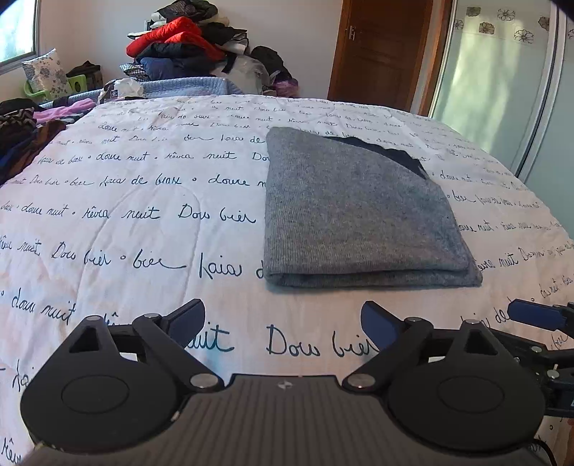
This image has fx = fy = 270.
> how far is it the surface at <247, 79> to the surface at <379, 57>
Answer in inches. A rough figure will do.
Approx. 53 inches.
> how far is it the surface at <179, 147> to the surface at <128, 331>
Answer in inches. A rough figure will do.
Approx. 14 inches.
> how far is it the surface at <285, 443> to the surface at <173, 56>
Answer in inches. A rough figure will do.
Approx. 75 inches.
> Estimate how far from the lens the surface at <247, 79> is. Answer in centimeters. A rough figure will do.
Approx. 171 centimeters.
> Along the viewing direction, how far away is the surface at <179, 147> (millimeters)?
Approx. 374 millimeters.
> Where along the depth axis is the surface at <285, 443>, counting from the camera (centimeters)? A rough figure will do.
Approx. 4 centimeters.
